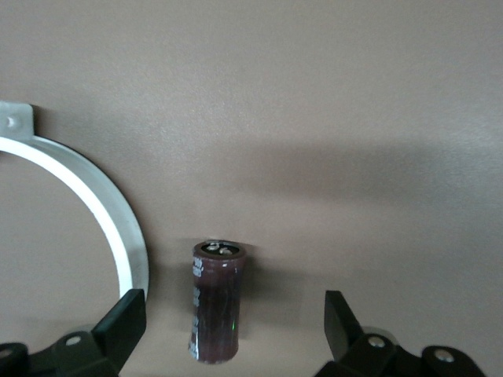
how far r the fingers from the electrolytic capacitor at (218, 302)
roughly 1.1 cm
